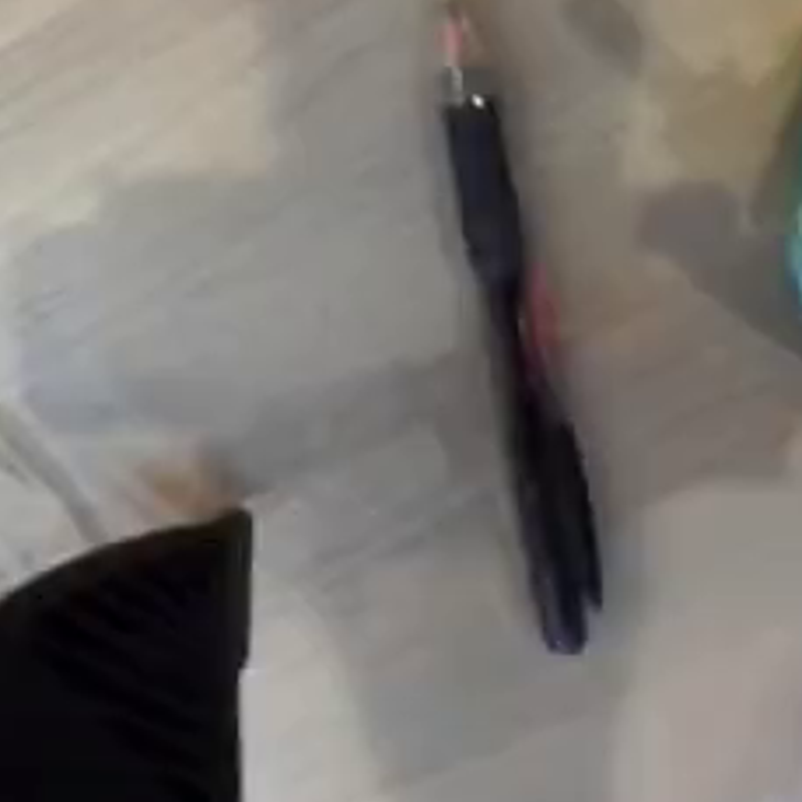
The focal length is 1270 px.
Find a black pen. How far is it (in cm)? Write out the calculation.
Position in the image: (551, 488)
Endpoints: (456, 4), (580, 647)
Apparent size = √((580 − 456)² + (647 − 4)²) = 655 px
Physical size ≈ 14.3 cm
Distance from the camera = focal length × physical size ÷ apparent size = 1270 × 14.3 ÷ 655 = 27.7 cm
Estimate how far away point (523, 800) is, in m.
0.32
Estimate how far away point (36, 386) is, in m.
0.27
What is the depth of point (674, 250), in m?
0.26
